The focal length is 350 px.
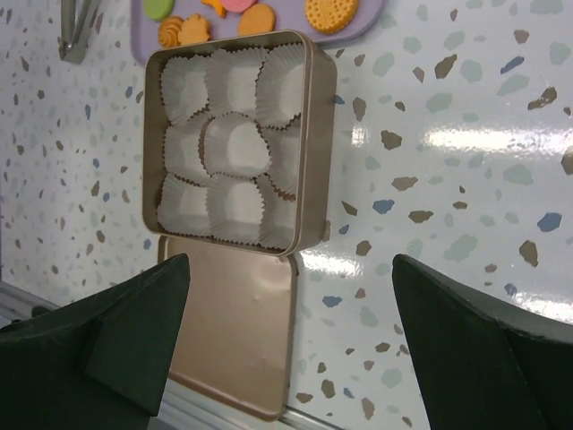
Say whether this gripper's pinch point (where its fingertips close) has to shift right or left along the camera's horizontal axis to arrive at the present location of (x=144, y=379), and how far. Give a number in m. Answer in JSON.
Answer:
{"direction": "left", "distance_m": 0.043}

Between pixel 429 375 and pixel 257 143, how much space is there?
0.953 feet

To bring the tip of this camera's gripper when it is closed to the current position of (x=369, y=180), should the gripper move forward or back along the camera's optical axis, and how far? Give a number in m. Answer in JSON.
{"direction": "forward", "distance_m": 0.162}

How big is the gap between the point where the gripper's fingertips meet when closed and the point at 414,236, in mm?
180

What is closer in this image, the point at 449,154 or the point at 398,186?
the point at 449,154

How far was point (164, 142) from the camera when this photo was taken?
382 mm

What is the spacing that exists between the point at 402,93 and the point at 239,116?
0.494 ft

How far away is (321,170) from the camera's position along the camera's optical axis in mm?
311

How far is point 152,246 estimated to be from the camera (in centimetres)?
44.7

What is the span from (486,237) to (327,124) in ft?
0.524

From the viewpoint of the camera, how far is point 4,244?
0.629m

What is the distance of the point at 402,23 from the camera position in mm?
289

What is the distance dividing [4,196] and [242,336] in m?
0.541

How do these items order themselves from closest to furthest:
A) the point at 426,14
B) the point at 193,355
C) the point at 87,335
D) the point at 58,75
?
the point at 87,335 < the point at 426,14 < the point at 193,355 < the point at 58,75

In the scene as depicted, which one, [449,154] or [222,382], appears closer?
[449,154]

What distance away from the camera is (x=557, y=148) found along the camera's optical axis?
24.7 centimetres

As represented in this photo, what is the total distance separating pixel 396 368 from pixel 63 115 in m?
0.561

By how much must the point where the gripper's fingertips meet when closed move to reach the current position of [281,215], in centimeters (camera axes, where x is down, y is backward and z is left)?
(-2.3, -18.6, 1.0)

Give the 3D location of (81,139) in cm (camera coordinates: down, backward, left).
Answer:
(-11.7, -50.2, 30.6)

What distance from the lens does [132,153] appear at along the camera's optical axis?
452 mm

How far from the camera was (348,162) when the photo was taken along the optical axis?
319mm

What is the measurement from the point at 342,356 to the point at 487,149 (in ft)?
0.724

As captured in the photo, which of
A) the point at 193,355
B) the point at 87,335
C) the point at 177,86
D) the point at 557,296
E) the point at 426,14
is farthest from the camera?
the point at 193,355

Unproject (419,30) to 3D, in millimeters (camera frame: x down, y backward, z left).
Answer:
(-155, -283, -102)

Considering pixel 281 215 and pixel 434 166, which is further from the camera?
pixel 281 215

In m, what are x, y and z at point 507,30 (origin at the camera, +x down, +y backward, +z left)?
(-0.139, -0.255, -0.157)

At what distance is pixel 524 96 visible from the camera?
0.831 feet
